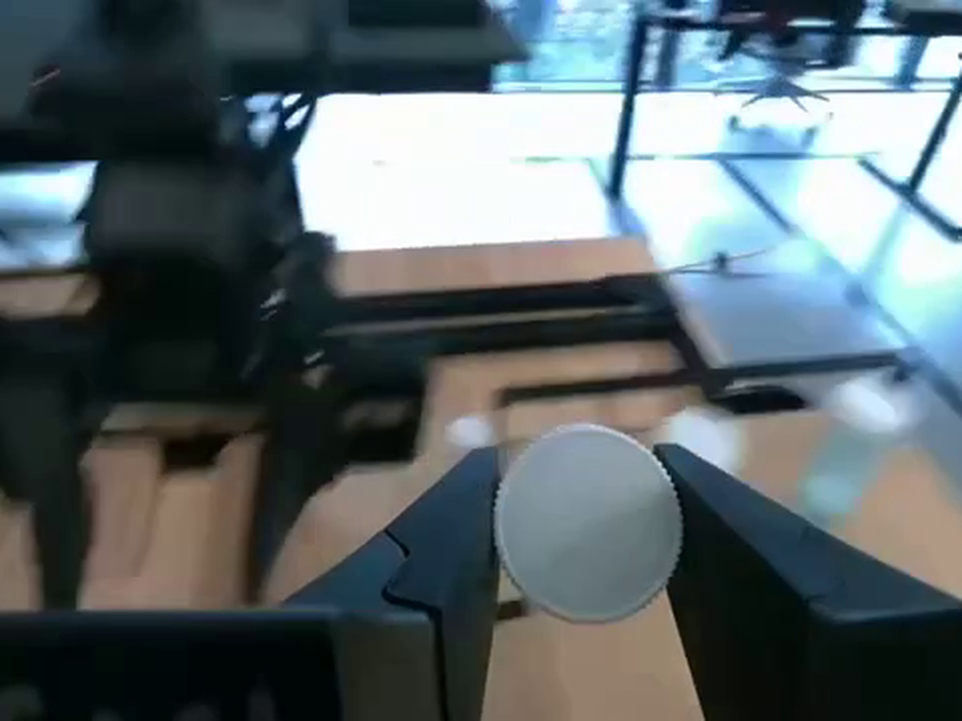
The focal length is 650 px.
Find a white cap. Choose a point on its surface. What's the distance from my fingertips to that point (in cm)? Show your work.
Where the fingertips would meet: pixel (586, 472), depth ≈ 10.9 cm
White cap: pixel (586, 499), depth ≈ 8.8 cm
Forward = object depth - fingertip depth = 8.8 - 10.9 = -2.1 cm
Right of the fingertips ≈ -0.2 cm
Down from the fingertips ≈ 0.0 cm
Straight-line distance = sqrt(forward^2 + right^2 + down^2) = sqrt((-2.1)^2 + (-0.2)^2 + 0.0^2) = 2.1 cm
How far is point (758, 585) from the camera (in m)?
0.067
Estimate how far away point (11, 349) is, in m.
0.214
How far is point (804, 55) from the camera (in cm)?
339.5
